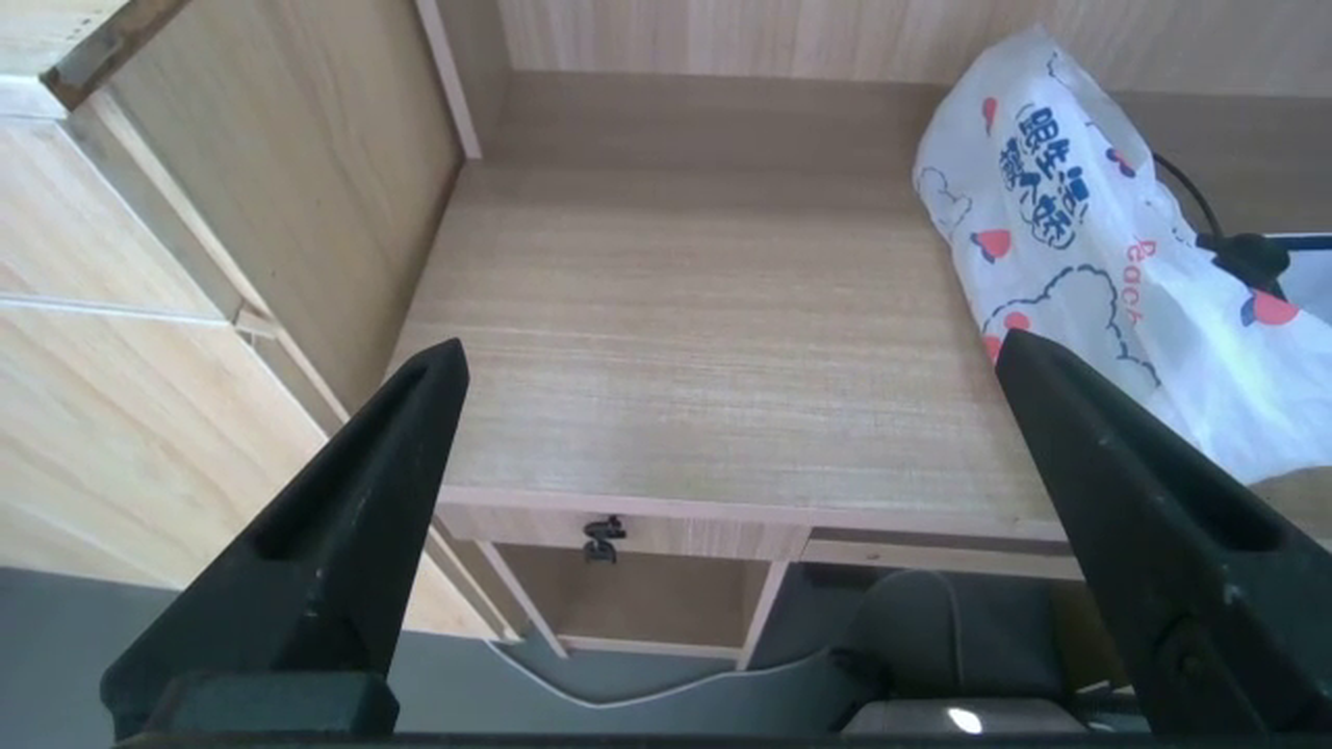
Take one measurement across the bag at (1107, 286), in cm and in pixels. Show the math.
Actual size: about 31.2 cm
Opposite edges: (939, 110), (1282, 470)
Size in the image = sqrt((1282 - 939)^2 + (470 - 110)^2) = 497 px
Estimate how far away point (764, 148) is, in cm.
56.2
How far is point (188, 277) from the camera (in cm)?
30.6
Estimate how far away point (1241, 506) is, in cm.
8.5
